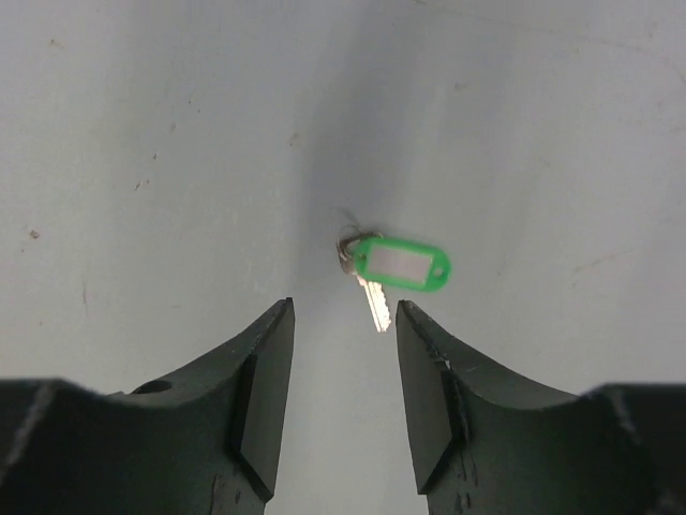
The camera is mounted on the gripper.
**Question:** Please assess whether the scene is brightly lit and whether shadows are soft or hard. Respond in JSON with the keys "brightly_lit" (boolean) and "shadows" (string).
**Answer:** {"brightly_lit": false, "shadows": "soft"}

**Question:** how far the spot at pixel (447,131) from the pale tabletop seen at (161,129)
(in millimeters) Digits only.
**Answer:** 133

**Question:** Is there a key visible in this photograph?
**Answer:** Yes, there is.

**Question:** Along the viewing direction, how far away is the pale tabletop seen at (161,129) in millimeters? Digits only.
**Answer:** 193

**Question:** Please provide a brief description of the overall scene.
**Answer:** A key with a green plastic tag lies on a pale, slightly marked surface. The two dark jaws of a gripper extend into view from the lower part of the photograph, on either side of the centre.

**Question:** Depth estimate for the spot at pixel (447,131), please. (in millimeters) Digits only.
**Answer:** 197

